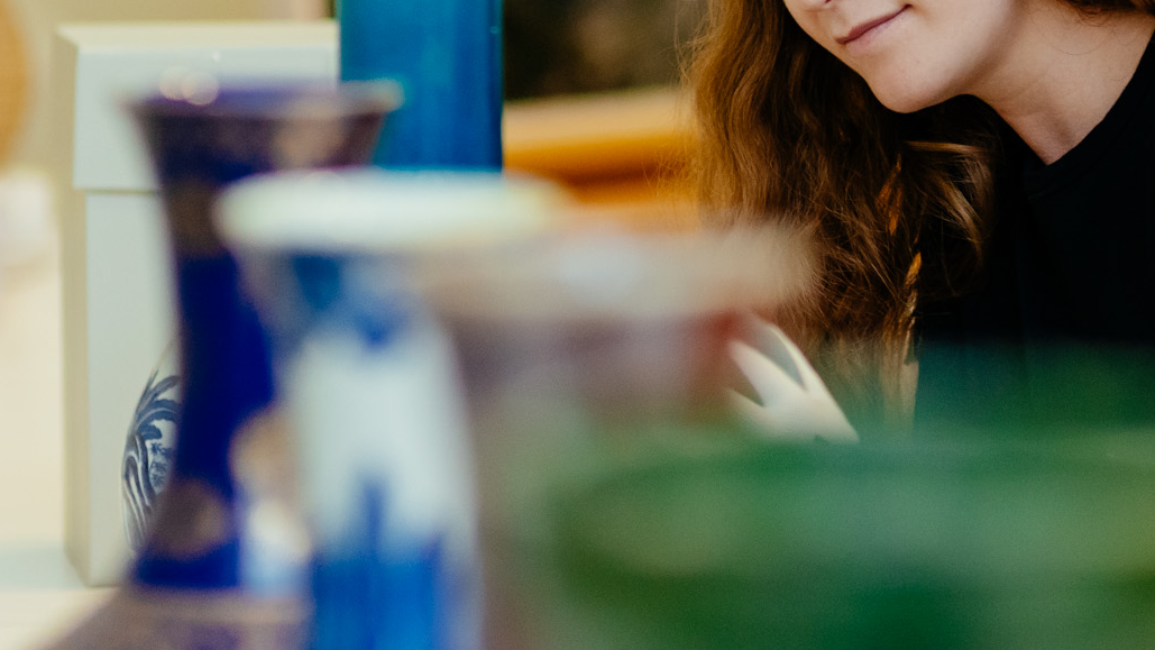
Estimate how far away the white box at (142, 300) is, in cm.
298.0
